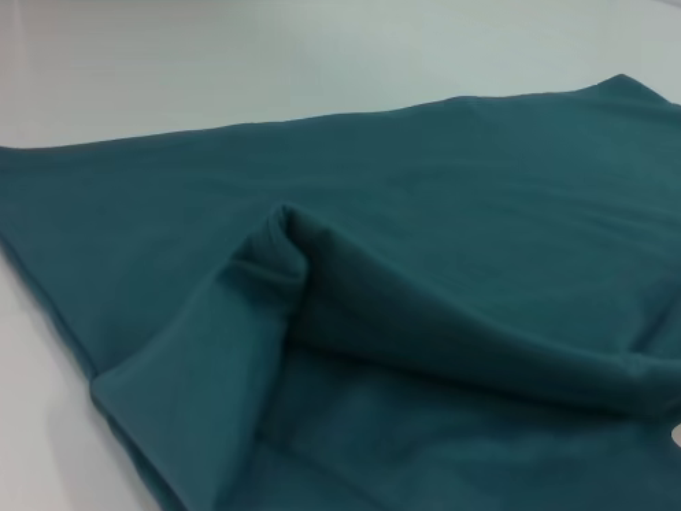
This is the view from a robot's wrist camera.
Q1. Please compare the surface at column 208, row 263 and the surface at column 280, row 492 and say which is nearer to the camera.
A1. The surface at column 280, row 492, by the look of it.

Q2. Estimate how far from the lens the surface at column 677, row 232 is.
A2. 46.9cm from the camera.

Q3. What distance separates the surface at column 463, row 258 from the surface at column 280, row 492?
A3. ~19.0cm

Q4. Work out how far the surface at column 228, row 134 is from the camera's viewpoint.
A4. Looks like 54.0cm.

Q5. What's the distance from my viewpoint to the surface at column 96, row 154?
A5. About 49.1cm.

